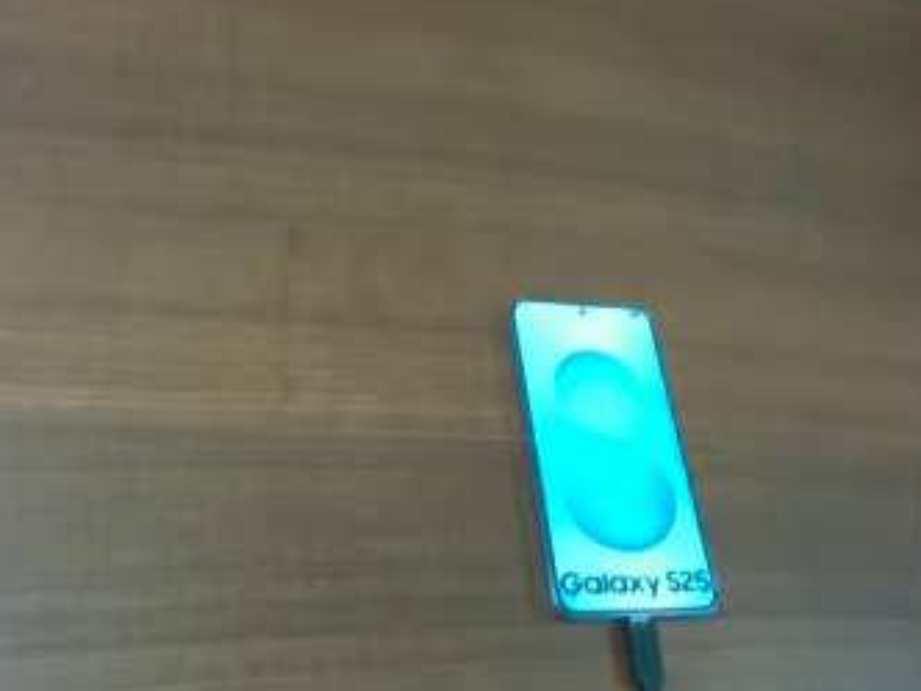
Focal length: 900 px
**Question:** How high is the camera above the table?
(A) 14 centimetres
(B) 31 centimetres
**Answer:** (B)

